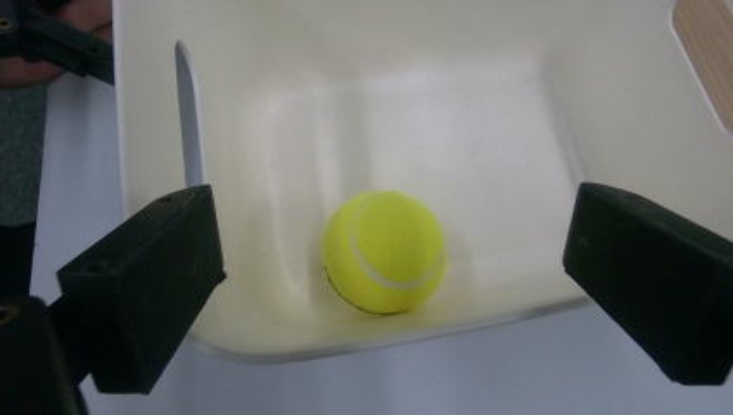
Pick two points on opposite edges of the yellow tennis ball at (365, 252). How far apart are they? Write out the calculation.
Real span ≈ 6.9 cm
Edge pixels: (322, 252), (445, 252)
Span in the image = 445 - 322 = 123 px
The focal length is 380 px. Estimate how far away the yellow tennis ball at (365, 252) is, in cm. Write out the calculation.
Distance from the camera = focal length * real span / span in the image = 380 * 6.9 / 123 = 21.3 cm
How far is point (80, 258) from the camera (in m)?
0.061
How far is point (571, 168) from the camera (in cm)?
26.6
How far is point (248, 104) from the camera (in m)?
0.240
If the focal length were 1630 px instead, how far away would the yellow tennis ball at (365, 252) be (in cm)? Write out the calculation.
Distance from the camera = focal length * real span / span in the image = 1630 * 6.9 / 123 = 91.4 cm
